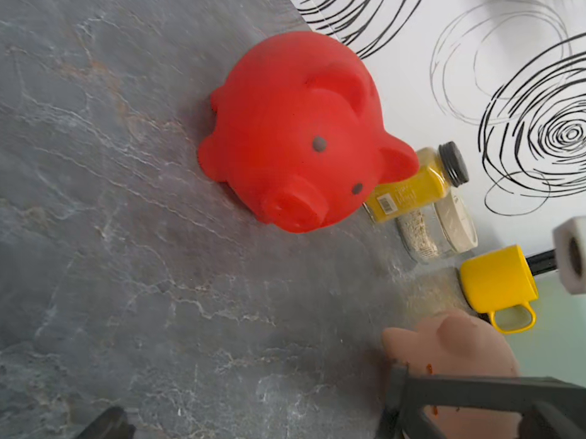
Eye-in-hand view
Determine whether the red pig located at (x=295, y=130) is wider than 2 inches.
A. Yes
B. No
A
